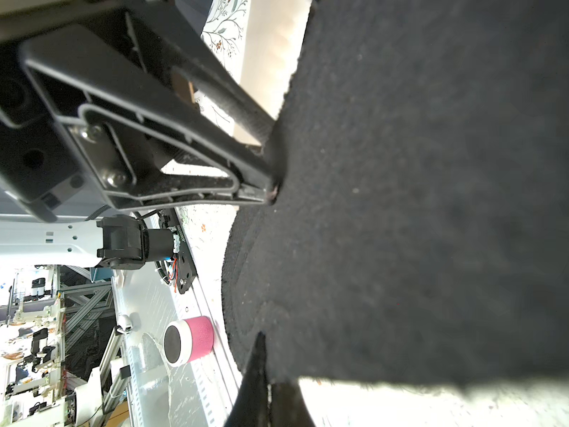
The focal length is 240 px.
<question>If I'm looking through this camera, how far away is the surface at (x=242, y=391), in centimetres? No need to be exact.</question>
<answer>Roughly 7 centimetres from the viewpoint.</answer>
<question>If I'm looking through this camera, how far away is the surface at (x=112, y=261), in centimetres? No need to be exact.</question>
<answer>Roughly 40 centimetres from the viewpoint.</answer>
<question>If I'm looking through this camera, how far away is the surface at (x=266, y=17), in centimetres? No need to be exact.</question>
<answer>Roughly 26 centimetres from the viewpoint.</answer>
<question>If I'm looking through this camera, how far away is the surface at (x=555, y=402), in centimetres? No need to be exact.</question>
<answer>Roughly 15 centimetres from the viewpoint.</answer>
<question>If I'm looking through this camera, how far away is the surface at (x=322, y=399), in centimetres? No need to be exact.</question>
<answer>Roughly 26 centimetres from the viewpoint.</answer>
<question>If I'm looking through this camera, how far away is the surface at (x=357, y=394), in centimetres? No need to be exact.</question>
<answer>Roughly 23 centimetres from the viewpoint.</answer>
